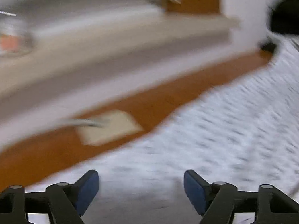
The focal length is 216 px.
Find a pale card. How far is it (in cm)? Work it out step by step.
Pixel: (108, 127)
Opposite edges: (80, 137), (133, 118)
Span in pixels = √((133 − 80)² + (137 − 118)²) = 56 px
True span ≈ 7.6 cm
Distance = focal length × true span / span in pixels = 216 × 7.6 / 56 = 29.3 cm
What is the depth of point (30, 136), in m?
0.266
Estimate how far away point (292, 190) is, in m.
0.150
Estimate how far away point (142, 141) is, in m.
0.231
